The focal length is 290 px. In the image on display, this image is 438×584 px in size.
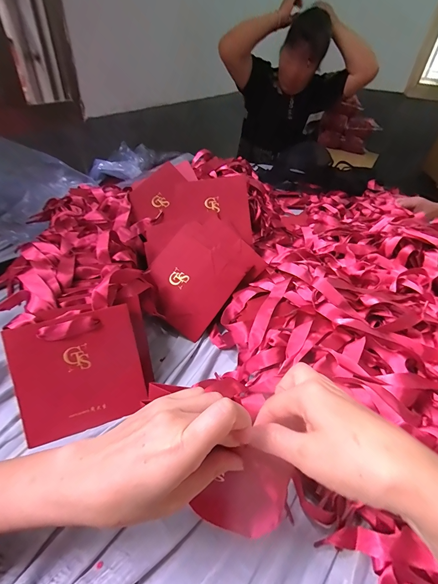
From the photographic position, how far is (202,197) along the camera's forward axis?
22.09 inches

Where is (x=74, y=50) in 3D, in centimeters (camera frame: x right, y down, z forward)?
(-42.4, -70.8, 84.0)

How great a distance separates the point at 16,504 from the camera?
188 mm

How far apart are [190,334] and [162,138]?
1040mm

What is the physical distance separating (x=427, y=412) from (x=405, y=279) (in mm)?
228

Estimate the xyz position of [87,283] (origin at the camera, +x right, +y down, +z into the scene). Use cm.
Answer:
(-18.9, -1.3, 41.4)

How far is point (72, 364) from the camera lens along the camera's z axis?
34.5cm

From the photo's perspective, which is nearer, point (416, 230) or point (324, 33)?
point (416, 230)

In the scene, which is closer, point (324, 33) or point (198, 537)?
point (198, 537)

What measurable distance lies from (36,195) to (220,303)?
1.830ft

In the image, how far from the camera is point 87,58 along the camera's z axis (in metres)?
0.870

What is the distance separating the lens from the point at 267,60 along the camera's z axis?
1196 mm

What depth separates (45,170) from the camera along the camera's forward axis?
0.700 meters

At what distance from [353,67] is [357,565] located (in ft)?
4.794

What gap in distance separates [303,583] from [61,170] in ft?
2.964

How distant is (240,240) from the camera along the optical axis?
524mm

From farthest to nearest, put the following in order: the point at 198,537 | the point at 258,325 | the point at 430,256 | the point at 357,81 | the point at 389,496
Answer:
1. the point at 357,81
2. the point at 430,256
3. the point at 258,325
4. the point at 198,537
5. the point at 389,496

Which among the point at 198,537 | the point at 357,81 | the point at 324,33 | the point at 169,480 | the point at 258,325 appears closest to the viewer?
the point at 169,480

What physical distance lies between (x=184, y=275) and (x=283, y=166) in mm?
780

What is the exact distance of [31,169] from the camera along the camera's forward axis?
0.670 m

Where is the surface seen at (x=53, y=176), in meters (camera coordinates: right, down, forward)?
(-0.421, -0.294, 0.728)

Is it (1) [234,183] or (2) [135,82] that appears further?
(2) [135,82]

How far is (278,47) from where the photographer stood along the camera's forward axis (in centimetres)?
114.9
